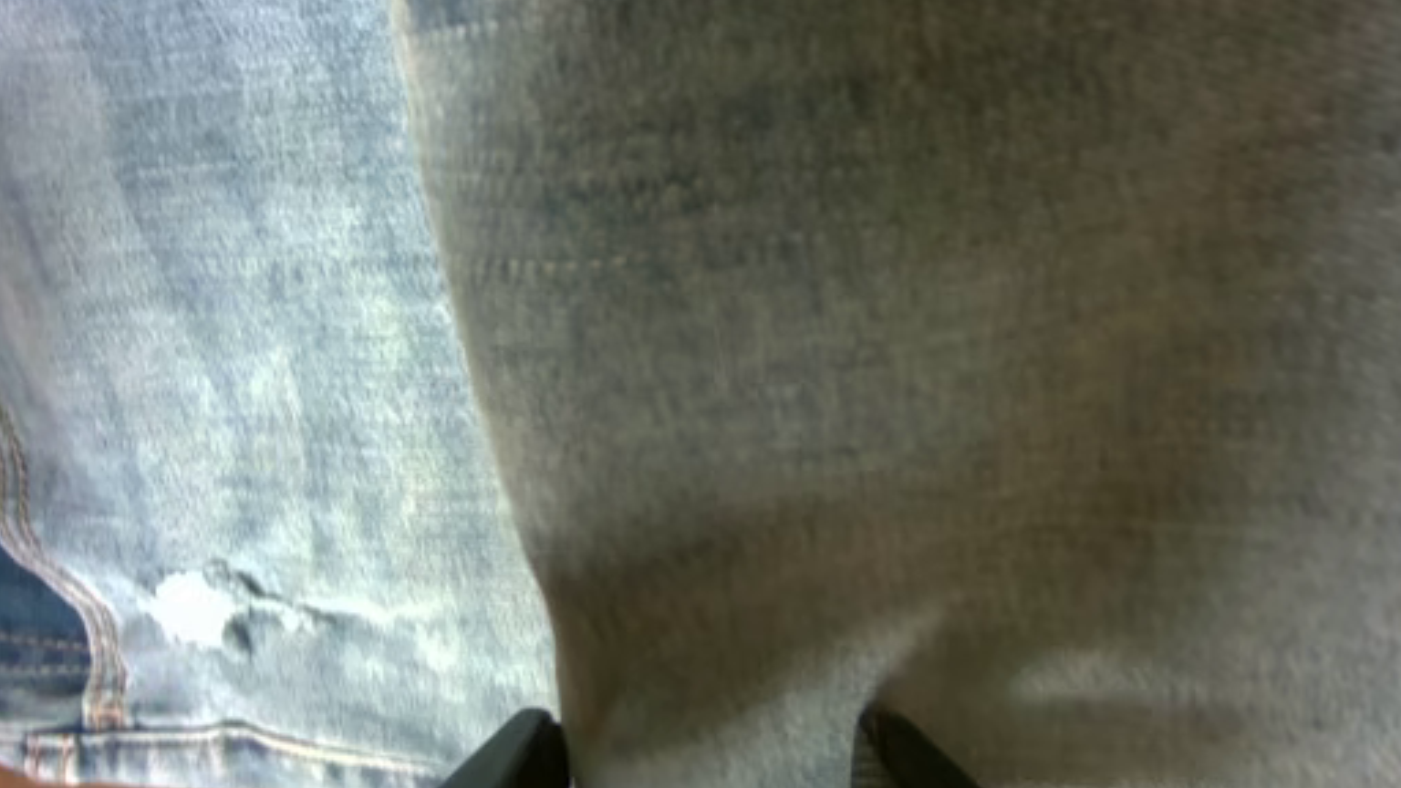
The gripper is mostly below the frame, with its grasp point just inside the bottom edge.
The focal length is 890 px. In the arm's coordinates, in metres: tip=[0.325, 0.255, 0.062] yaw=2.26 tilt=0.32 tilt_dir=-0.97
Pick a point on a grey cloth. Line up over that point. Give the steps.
Grey cloth: at (1016, 269)
Where the gripper would land: (786, 584)
Gap right in the picture ≈ 0.025 m
Gap up in the picture ≈ 0.045 m
Picture right, in the arm's axes = (cos(yaw), sin(yaw)) = (cos(2.26), sin(2.26)) = (-0.636, 0.772)
Picture up, in the arm's axes = (-sin(yaw), cos(yaw)) = (-0.772, -0.636)
Move = gap right · picture right + gap up · picture up = 0.025 · (-0.636, 0.772) + 0.045 · (-0.772, -0.636) = (-0.051, -0.009) m
Target = tip + move = (0.325, 0.255) + (-0.051, -0.009) = (0.274, 0.246) m
Distance to move = √((-0.051)² + (-0.009)²) = 0.052 m
Lined up already (within 0.02 m)? 0.052 ≥ 0.02, so no
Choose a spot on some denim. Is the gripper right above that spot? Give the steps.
Denim: at (983, 387)
Where the gripper would land: (786, 584)
Gap right in the picture ≈ 0.023 m
Gap up in the picture ≈ 0.029 m
Picture right, in the arm's axes = (cos(yaw), sin(yaw)) = (cos(2.26), sin(2.26)) = (-0.636, 0.772)
Picture up, in the arm's axes = (-sin(yaw), cos(yaw)) = (-0.772, -0.636)
Move = gap right · picture right + gap up · picture up = 0.023 · (-0.636, 0.772) + 0.029 · (-0.772, -0.636) = (-0.037, -0.001) m
Target = tip + move = (0.325, 0.255) + (-0.037, -0.001) = (0.288, 0.254) m
Distance to move = √((-0.037)² + (-0.001)²) = 0.037 m
Lined up (within 0.02 m)? 0.037 ≥ 0.02, so no
